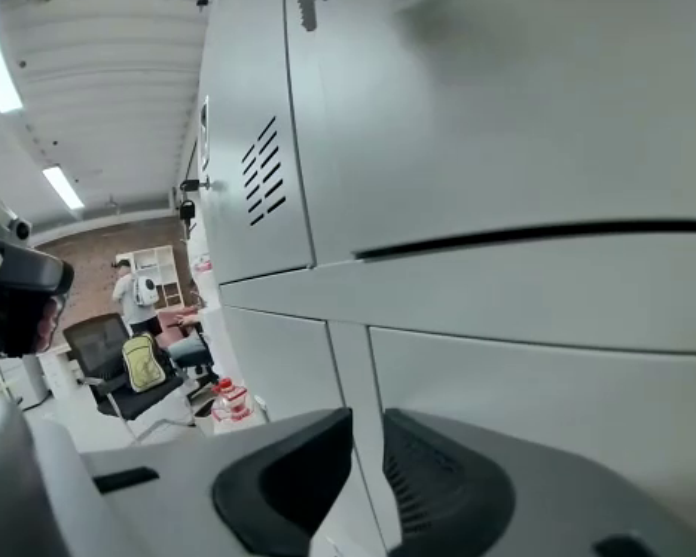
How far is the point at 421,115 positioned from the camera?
0.063 metres

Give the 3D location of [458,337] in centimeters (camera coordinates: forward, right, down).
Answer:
(6.9, 3.7, 2.0)

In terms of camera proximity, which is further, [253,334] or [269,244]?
[253,334]

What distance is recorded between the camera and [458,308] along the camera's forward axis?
0.067 m

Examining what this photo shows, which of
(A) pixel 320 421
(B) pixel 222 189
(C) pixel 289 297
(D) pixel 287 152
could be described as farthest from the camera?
(B) pixel 222 189

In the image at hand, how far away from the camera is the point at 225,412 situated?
0.744m

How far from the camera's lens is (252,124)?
0.500 ft

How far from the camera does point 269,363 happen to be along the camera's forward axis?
21.3 cm

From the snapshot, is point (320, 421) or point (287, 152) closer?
point (320, 421)

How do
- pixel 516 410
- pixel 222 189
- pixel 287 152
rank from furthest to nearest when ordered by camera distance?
pixel 222 189 → pixel 287 152 → pixel 516 410

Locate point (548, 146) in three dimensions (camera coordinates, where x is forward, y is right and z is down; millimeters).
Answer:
(40, 49, -35)

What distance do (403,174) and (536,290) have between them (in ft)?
0.181

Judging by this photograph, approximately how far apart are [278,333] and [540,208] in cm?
18.1

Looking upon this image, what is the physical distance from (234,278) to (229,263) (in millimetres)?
19

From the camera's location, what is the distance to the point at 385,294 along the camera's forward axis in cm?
8.9

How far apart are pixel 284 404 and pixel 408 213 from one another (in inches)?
9.04

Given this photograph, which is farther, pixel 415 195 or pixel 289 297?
pixel 289 297

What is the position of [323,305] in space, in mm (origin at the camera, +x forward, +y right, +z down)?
(122, -14, 15)

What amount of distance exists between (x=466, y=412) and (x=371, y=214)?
0.086 m

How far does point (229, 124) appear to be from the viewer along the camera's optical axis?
190 mm

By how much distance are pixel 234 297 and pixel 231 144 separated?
0.169 meters

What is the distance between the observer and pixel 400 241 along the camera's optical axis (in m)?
0.079

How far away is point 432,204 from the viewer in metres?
0.067
